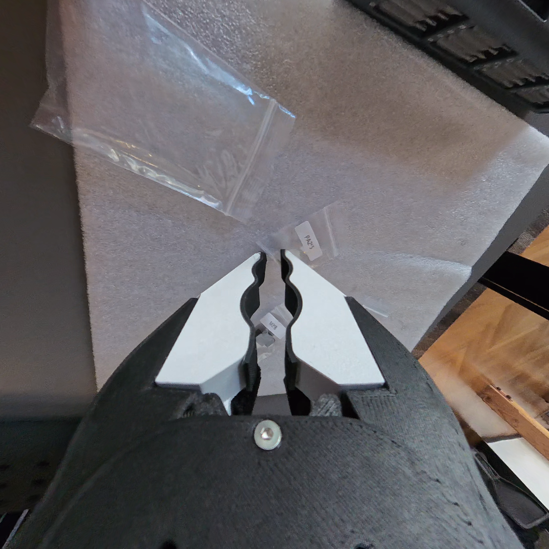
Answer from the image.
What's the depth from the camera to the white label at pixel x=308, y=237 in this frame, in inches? 6.3 in
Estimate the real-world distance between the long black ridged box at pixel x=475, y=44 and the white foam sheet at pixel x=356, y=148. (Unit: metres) 0.063 m
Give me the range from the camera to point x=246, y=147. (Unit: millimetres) 120 mm
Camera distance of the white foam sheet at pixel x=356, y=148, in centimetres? 13.7 cm
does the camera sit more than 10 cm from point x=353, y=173 Yep
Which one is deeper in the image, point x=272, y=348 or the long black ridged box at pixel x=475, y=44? Point x=272, y=348
